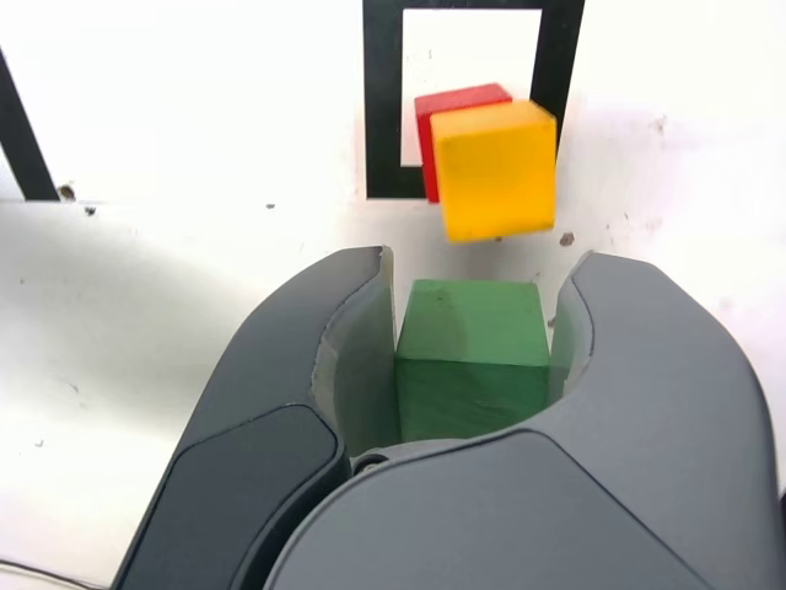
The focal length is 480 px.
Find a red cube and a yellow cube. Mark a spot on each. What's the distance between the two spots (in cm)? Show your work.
Red cube: pixel (493, 92), depth ≈ 20.6 cm
Yellow cube: pixel (495, 150), depth ≈ 16.3 cm
Gap in the image plane ≈ 3.9 cm
Depth gap = 20.6 − 16.3 = 4.3 cm
Distance = √(gap in the image plane² + depth gap²) = √(3.9² + 4.3²) = 5.8 cm
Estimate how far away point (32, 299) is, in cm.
29.7
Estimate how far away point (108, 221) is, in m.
0.268
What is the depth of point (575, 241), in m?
0.266
